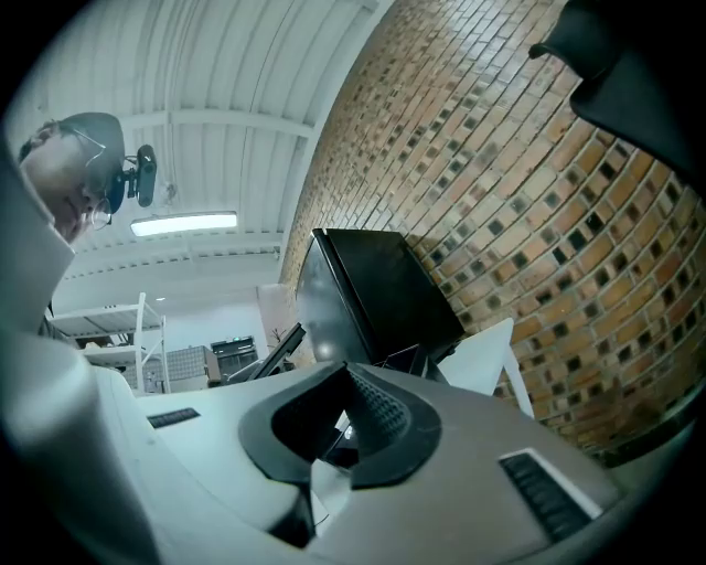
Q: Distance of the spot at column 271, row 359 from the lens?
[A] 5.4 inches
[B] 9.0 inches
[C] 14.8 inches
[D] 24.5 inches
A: [B]
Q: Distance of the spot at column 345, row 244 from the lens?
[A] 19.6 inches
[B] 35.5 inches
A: [A]
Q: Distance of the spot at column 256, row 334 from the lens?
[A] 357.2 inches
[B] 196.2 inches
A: [B]
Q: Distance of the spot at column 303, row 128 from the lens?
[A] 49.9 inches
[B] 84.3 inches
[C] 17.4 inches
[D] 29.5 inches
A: [A]
